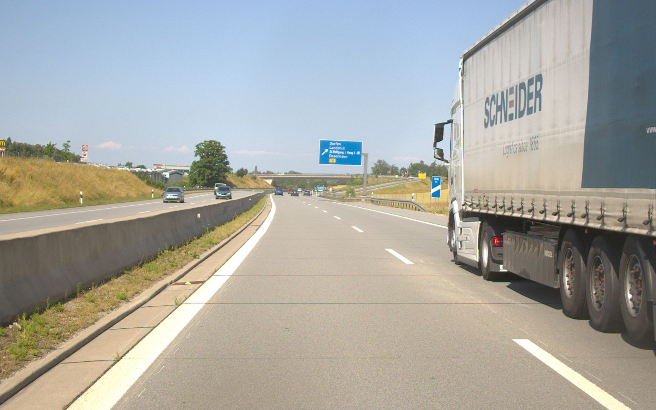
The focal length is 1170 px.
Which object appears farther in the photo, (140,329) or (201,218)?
(201,218)

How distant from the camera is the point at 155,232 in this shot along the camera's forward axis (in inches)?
925

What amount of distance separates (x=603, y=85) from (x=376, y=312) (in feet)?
13.3

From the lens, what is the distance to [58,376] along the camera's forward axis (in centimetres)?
982

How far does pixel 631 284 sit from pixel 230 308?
538 cm

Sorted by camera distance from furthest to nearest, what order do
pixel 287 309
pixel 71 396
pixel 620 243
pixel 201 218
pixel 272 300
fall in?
pixel 201 218 → pixel 272 300 → pixel 287 309 → pixel 620 243 → pixel 71 396

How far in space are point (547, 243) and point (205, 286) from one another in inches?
210

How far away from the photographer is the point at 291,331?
12466 millimetres

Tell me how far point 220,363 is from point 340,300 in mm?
5841

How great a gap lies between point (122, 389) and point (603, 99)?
6214 millimetres

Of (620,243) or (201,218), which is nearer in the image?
(620,243)

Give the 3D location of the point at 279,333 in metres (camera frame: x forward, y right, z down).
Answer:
(12.32, -0.49, 1.39)

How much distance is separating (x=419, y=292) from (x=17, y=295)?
6512 mm

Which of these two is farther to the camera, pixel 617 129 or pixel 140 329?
pixel 140 329

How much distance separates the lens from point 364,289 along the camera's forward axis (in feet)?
57.6

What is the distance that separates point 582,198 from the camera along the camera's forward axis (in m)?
13.1

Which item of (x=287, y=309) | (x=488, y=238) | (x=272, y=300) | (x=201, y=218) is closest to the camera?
(x=287, y=309)

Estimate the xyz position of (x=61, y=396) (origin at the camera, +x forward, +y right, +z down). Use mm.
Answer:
(8699, -1963, 1446)

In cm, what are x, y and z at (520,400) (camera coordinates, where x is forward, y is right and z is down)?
(844, 140, 143)

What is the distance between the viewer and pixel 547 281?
15152mm

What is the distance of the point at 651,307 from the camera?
10850mm

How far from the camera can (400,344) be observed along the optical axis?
37.9 feet

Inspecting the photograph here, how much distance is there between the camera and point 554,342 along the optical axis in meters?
11.6
